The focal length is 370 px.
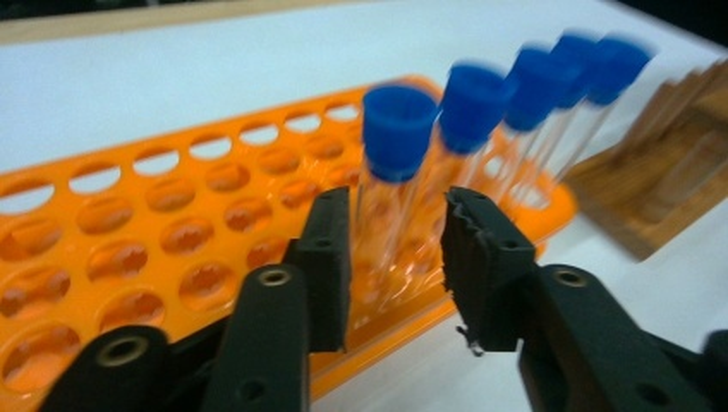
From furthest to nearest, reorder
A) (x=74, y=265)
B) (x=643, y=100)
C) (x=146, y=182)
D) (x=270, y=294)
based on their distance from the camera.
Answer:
1. (x=643, y=100)
2. (x=146, y=182)
3. (x=74, y=265)
4. (x=270, y=294)

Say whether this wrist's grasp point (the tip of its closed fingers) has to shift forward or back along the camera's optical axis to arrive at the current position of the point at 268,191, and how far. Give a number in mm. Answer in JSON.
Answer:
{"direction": "forward", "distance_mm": 38}

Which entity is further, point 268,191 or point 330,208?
point 268,191

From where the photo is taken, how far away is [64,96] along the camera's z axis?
0.831ft

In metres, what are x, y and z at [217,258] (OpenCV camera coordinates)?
(-0.051, 0.018, 0.129)

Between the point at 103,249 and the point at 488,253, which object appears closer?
the point at 488,253

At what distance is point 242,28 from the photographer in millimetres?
350

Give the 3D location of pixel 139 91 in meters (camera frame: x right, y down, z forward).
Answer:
(-0.162, -0.083, 0.267)

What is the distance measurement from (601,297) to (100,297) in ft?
0.439

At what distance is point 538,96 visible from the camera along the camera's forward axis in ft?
0.308

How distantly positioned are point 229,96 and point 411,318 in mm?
223

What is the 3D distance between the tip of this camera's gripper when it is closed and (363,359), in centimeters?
5.8

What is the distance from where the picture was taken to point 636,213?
0.214 metres

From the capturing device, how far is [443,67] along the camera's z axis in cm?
34.0

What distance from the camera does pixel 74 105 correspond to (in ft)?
0.818

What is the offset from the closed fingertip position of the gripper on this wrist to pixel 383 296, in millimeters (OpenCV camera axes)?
(-3, 22, 11)

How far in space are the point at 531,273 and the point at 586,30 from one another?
1.620 feet

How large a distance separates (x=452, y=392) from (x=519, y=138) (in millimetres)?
107

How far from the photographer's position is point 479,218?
0.273 ft

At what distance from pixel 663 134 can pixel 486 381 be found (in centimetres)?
22.8

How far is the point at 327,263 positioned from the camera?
75 mm

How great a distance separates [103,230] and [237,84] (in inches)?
7.14

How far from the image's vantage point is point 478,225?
0.082m

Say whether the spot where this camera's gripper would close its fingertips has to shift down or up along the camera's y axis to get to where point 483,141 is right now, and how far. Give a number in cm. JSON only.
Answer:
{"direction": "up", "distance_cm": 2.4}

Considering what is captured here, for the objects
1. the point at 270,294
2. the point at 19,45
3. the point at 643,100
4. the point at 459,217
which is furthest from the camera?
the point at 643,100

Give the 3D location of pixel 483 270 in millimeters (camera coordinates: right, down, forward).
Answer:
(24, 13, 76)
